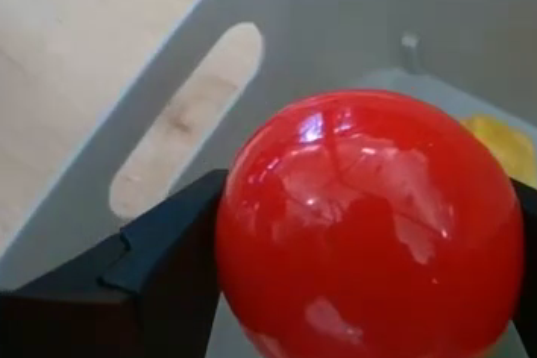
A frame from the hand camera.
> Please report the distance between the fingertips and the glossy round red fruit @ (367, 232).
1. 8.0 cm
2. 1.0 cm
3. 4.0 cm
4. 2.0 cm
3
